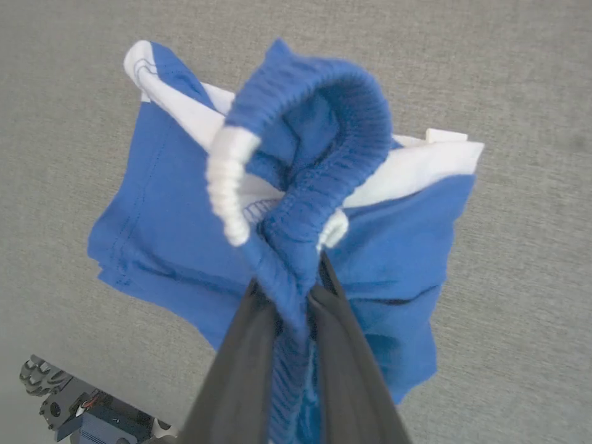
Input: Next, the distance between the spot at <470, 206> and the blue shorts @ <160, 228>. Report lengths in inches.
Output: Best guess: 6.9 inches.
Input: Report the point-to-point distance between the spot at <180, 338> and the spot at <28, 92>. Report lengths in inches.
Output: Looks like 8.9 inches.
Input: Depth reading at the spot at <28, 92> (inches)?
Output: The camera is 8.8 inches from the spot at <28, 92>.
Input: How far apart are the spot at <452, 21> and the spot at <75, 276> in real space, point to point (inches)?
Output: ~11.5 inches
Input: Note to self: check how much farther the blue shorts @ <160, 228> is from the camera than the spot at <462, 137>. Report lengths in inches.
Output: The blue shorts @ <160, 228> is 1.0 inches farther back.
Input: which is nearer, the spot at <75, 276> or the spot at <463, 88>
Output: The nearer one is the spot at <463, 88>.
Input: I need to know which of the spot at <180, 338> and the spot at <452, 21> is farther from the camera.
Output: The spot at <180, 338> sits farther back.
